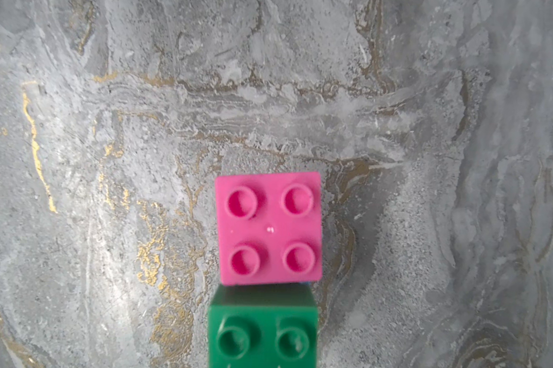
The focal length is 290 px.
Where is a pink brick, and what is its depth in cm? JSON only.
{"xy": [269, 226], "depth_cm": 8.7}
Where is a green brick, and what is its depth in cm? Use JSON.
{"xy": [263, 348], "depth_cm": 8.0}
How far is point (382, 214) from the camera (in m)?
0.192
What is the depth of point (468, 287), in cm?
20.5
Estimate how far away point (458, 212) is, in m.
0.196
